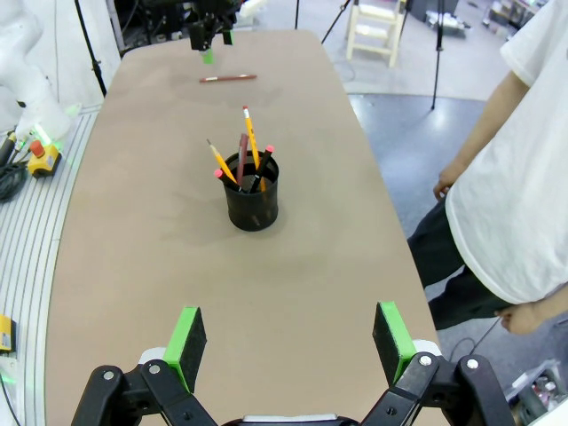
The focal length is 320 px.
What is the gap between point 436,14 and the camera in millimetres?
3091

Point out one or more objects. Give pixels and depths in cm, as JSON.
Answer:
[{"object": "holder", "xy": [250, 196], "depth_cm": 43.0}]

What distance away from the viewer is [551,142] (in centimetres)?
37.3

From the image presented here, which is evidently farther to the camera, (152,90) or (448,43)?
(448,43)

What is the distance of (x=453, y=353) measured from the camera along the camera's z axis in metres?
1.256

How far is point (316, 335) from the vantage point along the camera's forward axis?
42.3 cm

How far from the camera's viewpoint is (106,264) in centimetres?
46.8

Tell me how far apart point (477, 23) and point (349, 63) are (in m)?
3.158

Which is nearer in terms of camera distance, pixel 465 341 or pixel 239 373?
pixel 239 373

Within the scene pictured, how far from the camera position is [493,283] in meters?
0.574

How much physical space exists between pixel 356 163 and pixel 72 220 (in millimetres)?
545

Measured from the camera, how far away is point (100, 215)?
0.517 meters

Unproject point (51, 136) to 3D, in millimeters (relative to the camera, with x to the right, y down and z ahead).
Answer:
(-707, -262, 774)

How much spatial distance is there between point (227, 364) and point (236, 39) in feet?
2.859

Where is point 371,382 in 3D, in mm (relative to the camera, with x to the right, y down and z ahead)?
(118, 216, 388)

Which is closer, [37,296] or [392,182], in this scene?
[37,296]

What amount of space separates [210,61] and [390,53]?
7.903 ft

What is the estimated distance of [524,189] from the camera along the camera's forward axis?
1.463ft
